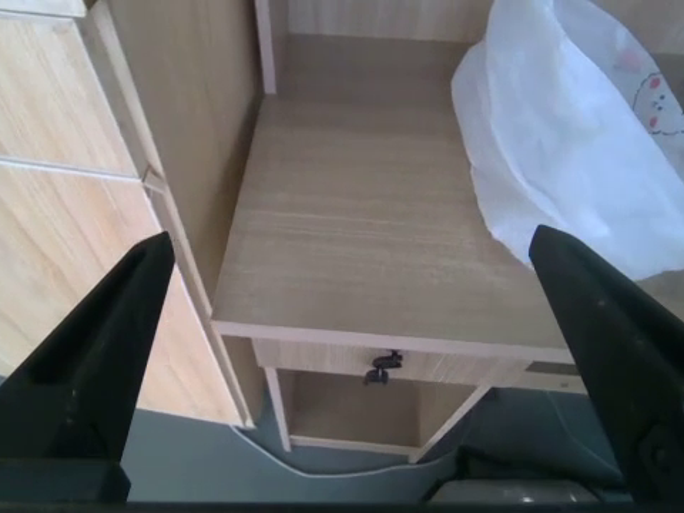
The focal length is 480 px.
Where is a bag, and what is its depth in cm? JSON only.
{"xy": [580, 144], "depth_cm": 39.6}
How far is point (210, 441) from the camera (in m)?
1.031
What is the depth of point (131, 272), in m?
0.111
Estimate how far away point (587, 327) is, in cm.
10.4
